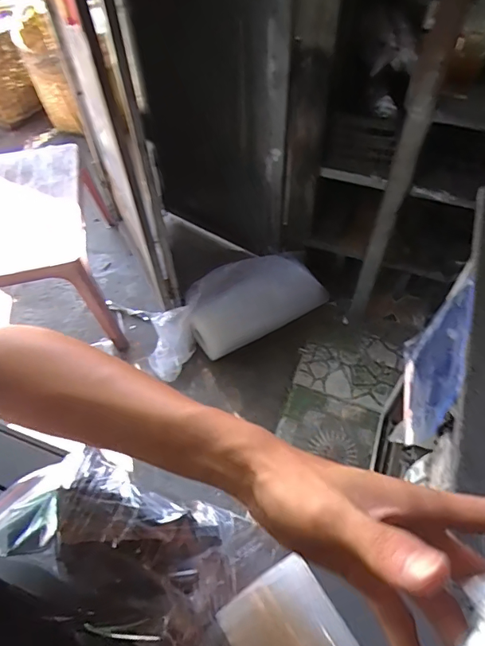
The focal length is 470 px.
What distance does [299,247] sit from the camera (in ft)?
6.310

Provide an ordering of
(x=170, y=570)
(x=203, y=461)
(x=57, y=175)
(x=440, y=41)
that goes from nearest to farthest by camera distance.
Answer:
(x=203, y=461), (x=170, y=570), (x=440, y=41), (x=57, y=175)

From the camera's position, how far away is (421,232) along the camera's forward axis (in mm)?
1769

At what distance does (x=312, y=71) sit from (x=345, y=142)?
9.93 inches

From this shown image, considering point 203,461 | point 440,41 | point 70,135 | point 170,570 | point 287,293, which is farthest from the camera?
point 70,135

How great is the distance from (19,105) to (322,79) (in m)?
1.489

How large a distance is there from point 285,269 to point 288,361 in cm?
35.8

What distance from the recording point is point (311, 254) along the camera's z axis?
1944 mm

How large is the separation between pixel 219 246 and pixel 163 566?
1.864 meters

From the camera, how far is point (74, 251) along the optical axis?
157.9 centimetres

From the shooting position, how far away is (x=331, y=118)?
145.0 centimetres

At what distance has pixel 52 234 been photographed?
5.138ft

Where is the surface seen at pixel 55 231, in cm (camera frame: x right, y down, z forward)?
(-62.6, -30.9, 155.1)

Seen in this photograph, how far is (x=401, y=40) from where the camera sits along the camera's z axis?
1.497m

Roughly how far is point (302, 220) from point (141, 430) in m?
1.601

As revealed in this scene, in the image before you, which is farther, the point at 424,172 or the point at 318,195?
the point at 318,195

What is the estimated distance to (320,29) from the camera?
1.223 m

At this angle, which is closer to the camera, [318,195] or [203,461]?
[203,461]

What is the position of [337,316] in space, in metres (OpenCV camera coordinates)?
(0.361, -0.027, 1.767)

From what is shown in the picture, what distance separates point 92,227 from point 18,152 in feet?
1.555

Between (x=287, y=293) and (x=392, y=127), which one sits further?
(x=287, y=293)

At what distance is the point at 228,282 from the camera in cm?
173.1

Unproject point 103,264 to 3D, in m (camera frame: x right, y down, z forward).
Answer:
(-0.598, -0.253, 1.994)
